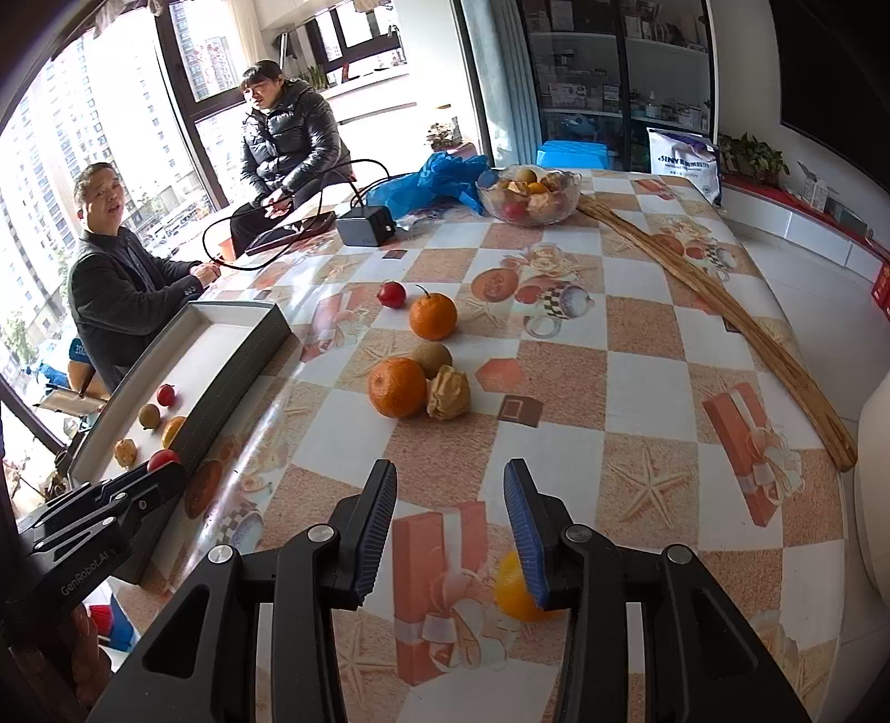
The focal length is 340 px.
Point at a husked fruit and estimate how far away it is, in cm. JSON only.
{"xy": [448, 392], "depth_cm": 19.4}
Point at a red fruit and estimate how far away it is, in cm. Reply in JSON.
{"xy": [391, 293], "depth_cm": 28.4}
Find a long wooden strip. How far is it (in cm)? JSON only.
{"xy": [723, 312], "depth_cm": 20.9}
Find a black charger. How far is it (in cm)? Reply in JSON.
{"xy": [365, 223], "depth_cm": 36.4}
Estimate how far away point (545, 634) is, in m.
0.122
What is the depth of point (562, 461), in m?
0.178
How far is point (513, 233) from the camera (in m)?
0.350
